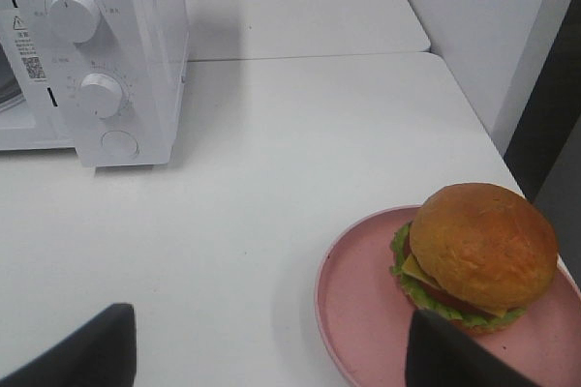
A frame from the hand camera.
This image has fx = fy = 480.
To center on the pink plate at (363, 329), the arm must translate right.
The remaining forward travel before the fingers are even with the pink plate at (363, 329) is 23 cm.
